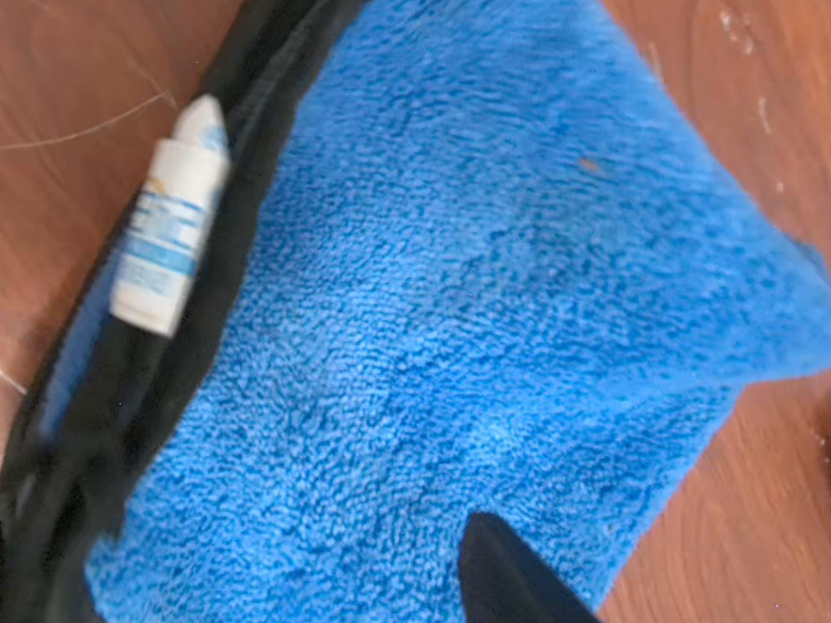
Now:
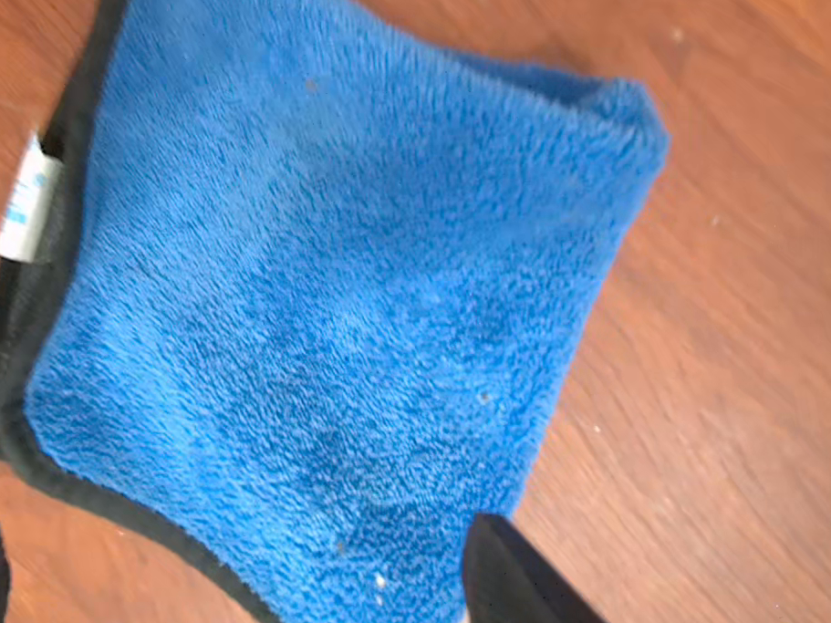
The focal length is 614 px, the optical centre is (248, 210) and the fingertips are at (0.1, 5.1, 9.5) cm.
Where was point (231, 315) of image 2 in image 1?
[366, 409]
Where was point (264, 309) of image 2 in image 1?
[407, 406]
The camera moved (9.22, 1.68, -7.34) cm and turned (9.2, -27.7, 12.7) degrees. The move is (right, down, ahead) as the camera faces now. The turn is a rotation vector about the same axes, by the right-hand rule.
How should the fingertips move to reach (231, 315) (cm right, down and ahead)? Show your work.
Match in image 1: (366, 409)
Lens distortion: small
Corrected for the turn = (366, 409) rotated by (-9.2, 27.7, -12.7) degrees = (841, 520)
Disparity in x = 841 - 231 = 610 px
Pixels from centre = 841 - 248 = 593 px
Depth = (focal length × move right - pixels from centre × move ahead) / disparity = (614 × 9.22 - 593 × (-7.34)) / 610 = (5661.08 - (-4352.62)) / 610 = 10013.7 / 610 = 16.4 cm
Right of the camera ≈ -0.4 cm
Down from the camera ≈ 2.6 cm
From the fingertips = (right, down, depth) - fingertips = (-0.4, 2.6, 16.4) - (0.1, 5.1, 9.5) = (-0.5, -2.5, 6.9) cm
Would the fingertips close on that exact spot? no
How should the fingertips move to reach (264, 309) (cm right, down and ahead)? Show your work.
Match in image 1: (407, 406)
Lens distortion: small
Corrected for the turn = (407, 406) rotated by (-9.2, 27.7, -12.7) degrees = (916, 514)
Disparity in x = 916 - 264 = 652 px
Pixels from centre = 916 - 248 = 668 px
Depth = (focal length × move right - pixels from centre × move ahead) / disparity = (614 × 9.22 - 668 × (-7.34)) / 652 = (5661.08 - (-4903.12)) / 652 = 10564.2 / 652 = 16.2 cm
Right of the camera = (x - centre x) × depth / focal length = (264 - 248) × 16.2 / 614 = 0.4 cm
Down from the camera = (y - centre y) × depth / focal length = (309 - 210) × 16.2 / 614 = 2.6 cm
From the fingertips = (right, down, depth) - fingertips = (0.4, 2.6, 16.2) - (0.1, 5.1, 9.5) = (0.3, -2.5, 6.7) cm
Would the fingertips close on that exact spot? no
